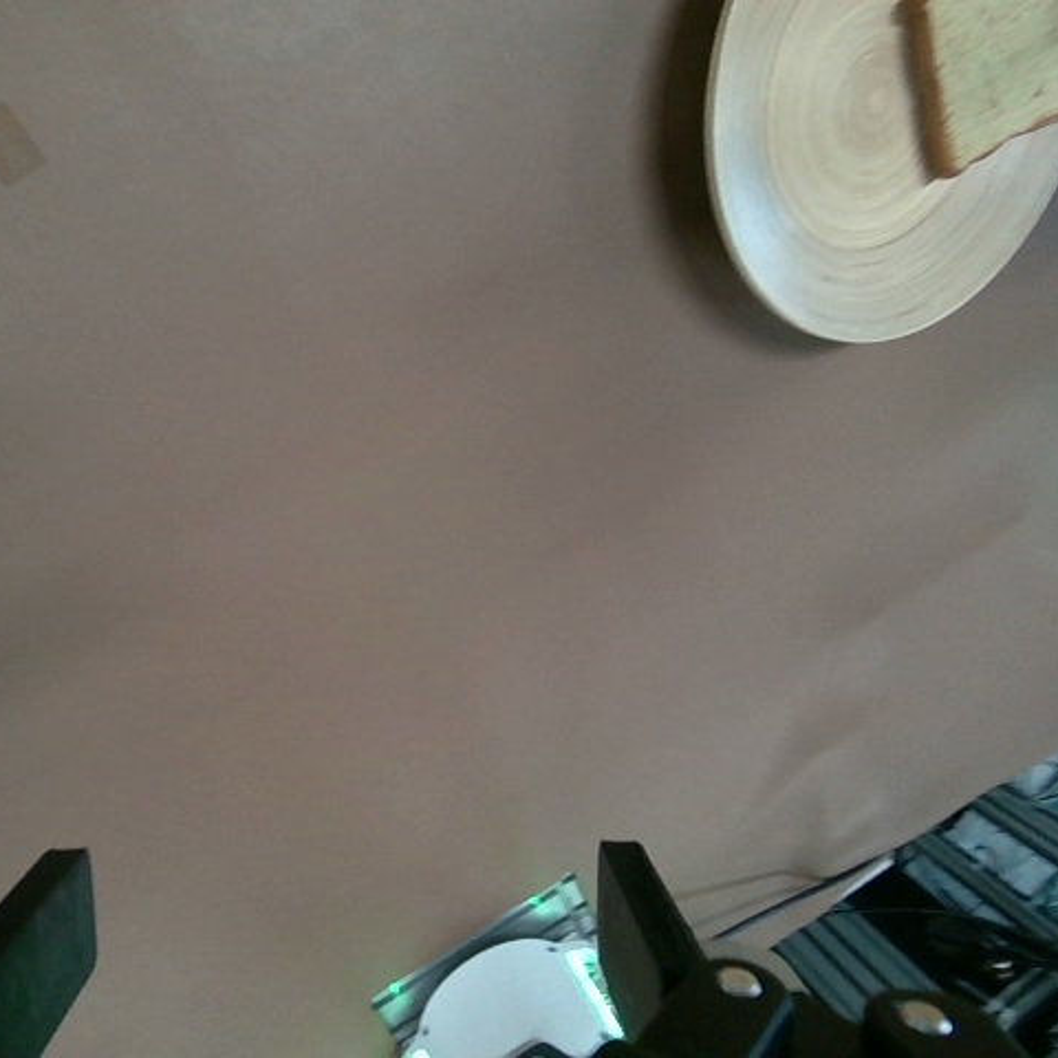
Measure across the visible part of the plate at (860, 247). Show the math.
Physical span ≈ 17.6 cm
Edges: (767, 303), (910, 65)
Span in pixels = √((910 − 767)² + (303 − 65)²) = 278 px
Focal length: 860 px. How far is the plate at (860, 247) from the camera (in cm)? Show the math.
Depth = focal length × physical span / span in pixels = 860 × 17.6 / 278 = 54.4 cm
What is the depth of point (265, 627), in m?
0.531
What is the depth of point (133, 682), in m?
0.514
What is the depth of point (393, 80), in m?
0.445
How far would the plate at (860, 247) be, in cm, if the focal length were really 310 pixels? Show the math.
Depth = focal length × physical span / span in pixels = 310 × 17.6 / 278 = 19.6 cm
